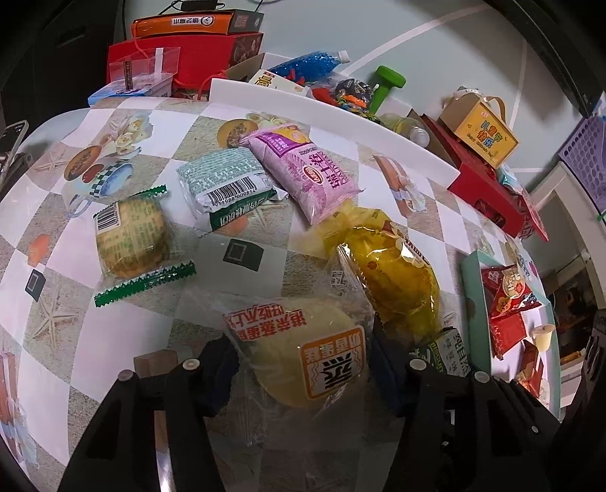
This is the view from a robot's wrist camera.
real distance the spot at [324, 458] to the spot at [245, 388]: 7 centimeters
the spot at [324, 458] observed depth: 10 centimeters
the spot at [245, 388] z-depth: 11 centimeters
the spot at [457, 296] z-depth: 21 centimeters
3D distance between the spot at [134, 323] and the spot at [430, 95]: 72 centimeters
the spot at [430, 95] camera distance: 43 centimeters
